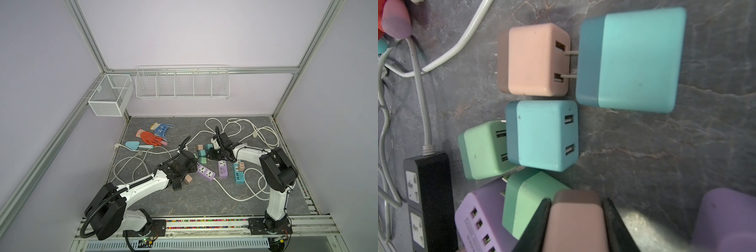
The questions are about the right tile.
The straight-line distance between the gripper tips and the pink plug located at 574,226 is 23 mm.
